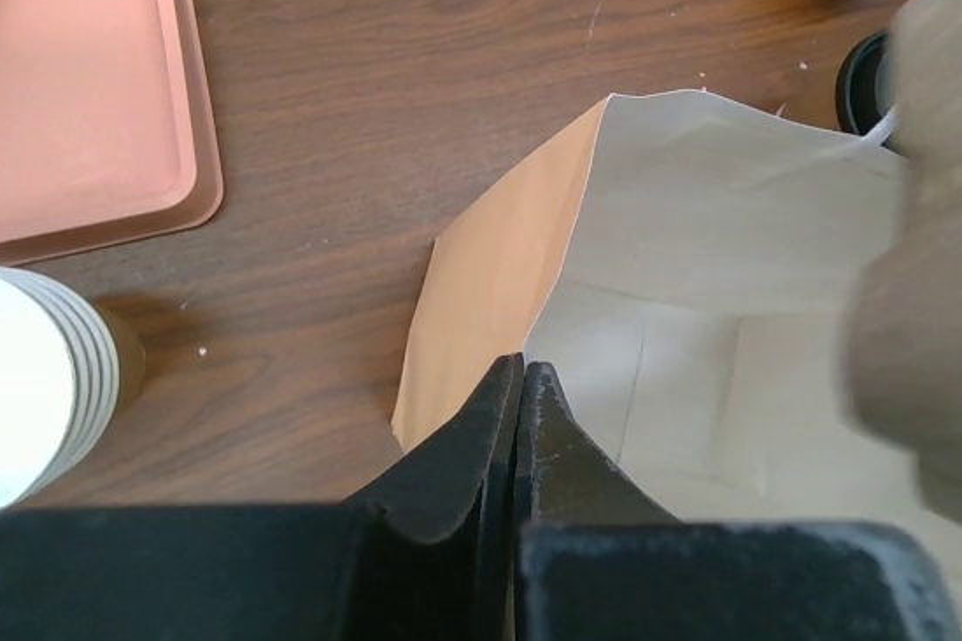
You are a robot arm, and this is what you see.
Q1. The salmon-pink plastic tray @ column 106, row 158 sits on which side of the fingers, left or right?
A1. Left

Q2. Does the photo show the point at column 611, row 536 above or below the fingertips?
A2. Below

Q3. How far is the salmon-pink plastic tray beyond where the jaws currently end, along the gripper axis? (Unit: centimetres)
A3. 18.2 centimetres

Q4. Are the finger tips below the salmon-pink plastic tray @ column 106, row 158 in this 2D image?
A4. Yes

